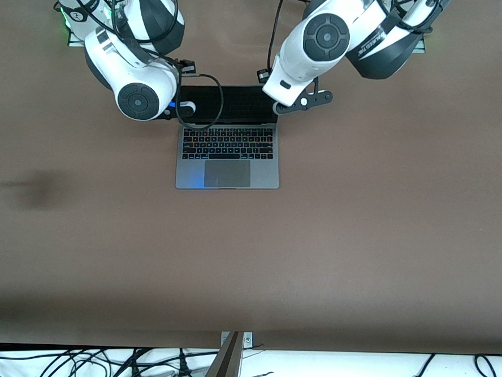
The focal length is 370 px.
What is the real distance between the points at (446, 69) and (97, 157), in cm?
116.0
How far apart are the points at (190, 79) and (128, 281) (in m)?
0.652
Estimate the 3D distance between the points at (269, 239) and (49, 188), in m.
0.666
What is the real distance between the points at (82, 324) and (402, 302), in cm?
85.4
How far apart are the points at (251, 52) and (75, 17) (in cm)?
56.7
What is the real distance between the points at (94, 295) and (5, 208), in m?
0.377
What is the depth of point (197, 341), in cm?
95.7
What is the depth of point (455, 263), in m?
1.022
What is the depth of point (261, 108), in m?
1.168
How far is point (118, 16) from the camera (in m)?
0.596
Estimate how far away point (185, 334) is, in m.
0.965
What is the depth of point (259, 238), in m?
1.046
